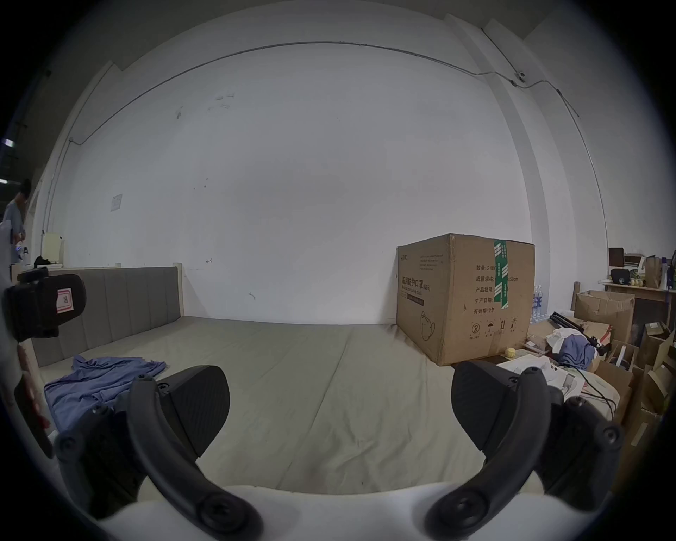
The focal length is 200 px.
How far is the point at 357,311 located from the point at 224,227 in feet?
3.428

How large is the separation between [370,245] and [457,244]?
2.144 feet

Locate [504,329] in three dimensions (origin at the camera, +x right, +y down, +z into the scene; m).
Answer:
(0.712, 0.249, 0.638)

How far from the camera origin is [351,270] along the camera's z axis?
1.240 metres

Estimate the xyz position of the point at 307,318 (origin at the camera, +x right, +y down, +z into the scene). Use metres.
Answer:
(-0.190, 0.303, 1.232)

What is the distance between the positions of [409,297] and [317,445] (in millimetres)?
862

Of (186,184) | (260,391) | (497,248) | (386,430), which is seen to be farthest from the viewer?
(186,184)

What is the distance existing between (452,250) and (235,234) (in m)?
1.228

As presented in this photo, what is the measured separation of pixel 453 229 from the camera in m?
1.255

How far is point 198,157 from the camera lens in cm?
115.8

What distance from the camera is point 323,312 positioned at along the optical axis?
123.6 cm

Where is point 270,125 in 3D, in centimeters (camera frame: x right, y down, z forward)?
(-50.2, -108.2, 118.4)

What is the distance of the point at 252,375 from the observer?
1.846 feet

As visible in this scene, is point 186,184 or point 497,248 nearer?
point 497,248

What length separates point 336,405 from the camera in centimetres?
44.8

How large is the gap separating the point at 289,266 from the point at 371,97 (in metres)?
1.482

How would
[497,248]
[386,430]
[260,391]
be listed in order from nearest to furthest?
1. [386,430]
2. [260,391]
3. [497,248]

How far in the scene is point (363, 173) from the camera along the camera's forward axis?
1223 mm

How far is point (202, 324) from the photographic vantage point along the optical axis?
1015 mm

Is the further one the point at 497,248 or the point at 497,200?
the point at 497,200

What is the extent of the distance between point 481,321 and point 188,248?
5.763ft

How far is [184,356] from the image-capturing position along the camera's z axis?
596 mm

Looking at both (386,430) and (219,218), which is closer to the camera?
(386,430)
